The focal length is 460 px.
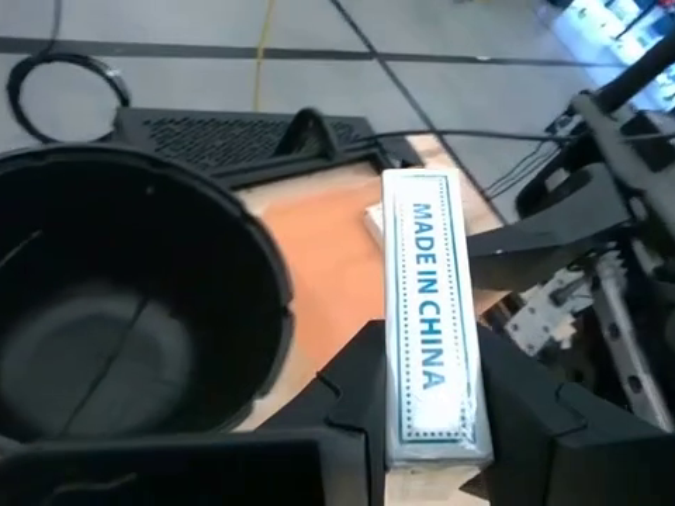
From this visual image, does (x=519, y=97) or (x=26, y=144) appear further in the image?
(x=519, y=97)

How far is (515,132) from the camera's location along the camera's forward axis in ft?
9.617

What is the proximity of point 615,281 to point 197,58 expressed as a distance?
6.470 feet

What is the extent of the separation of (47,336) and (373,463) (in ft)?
1.049

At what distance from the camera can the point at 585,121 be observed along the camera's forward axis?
800 mm

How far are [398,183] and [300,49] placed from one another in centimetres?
234.2

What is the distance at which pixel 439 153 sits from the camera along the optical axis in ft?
2.333

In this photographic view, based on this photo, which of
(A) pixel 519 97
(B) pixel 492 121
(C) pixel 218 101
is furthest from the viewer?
(A) pixel 519 97

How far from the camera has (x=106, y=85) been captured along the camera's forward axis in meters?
1.543

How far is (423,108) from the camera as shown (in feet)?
8.220

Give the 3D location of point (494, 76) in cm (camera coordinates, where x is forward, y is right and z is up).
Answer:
(326.8, 116.3, 130.5)

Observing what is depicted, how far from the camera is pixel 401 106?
95.61 inches

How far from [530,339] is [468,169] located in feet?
6.636

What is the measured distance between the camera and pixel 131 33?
176.0cm

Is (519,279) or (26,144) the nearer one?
(519,279)

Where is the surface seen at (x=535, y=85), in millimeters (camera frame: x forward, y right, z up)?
(3580, 1619, 1377)

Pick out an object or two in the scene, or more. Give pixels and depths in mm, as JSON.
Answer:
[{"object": "box", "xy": [429, 316], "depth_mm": 91}]

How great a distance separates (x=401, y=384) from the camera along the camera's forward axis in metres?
0.085
